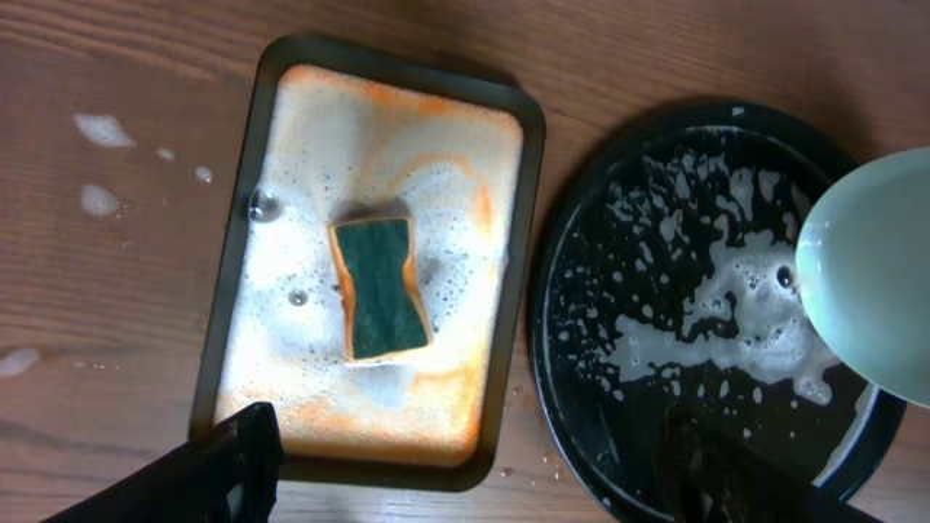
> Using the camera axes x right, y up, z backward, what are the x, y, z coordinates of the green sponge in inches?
-2.2, -0.6, -11.9
